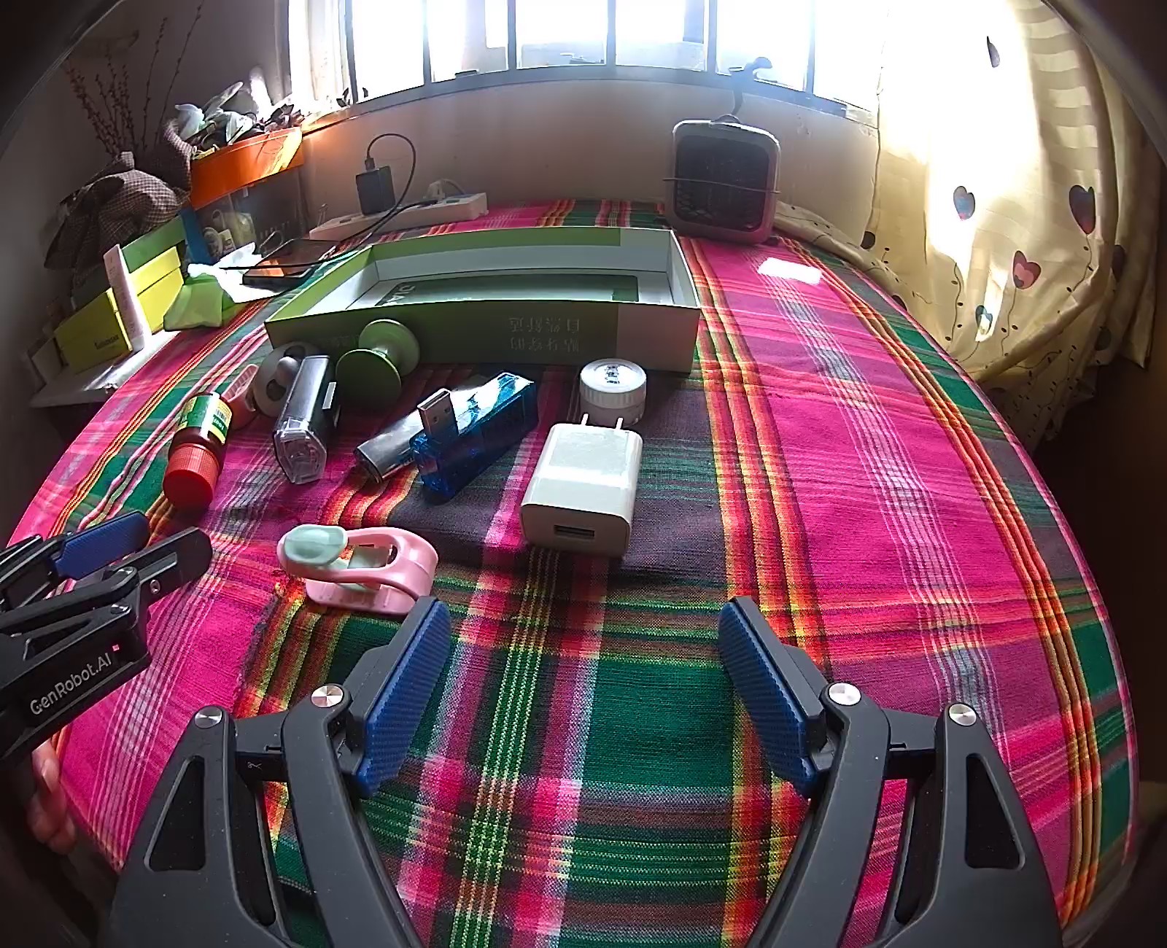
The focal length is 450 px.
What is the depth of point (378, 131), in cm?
48.4
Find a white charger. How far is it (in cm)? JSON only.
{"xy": [584, 486], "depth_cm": 13.2}
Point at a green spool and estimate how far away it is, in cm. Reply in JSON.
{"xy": [380, 365], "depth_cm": 17.7}
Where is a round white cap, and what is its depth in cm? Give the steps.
Location: (613, 383)
Edges: (578, 389), (646, 396)
Size in pixels = √((646 - 578)² + (396 - 389)²) = 68 px
Real size ≈ 2.7 cm
Distance = focal length · real size / size in pixels = 450 · 2.7 / 68 = 17.9 cm
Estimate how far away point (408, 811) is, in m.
0.083
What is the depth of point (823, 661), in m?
0.109
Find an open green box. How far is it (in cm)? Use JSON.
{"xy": [511, 321], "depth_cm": 19.7}
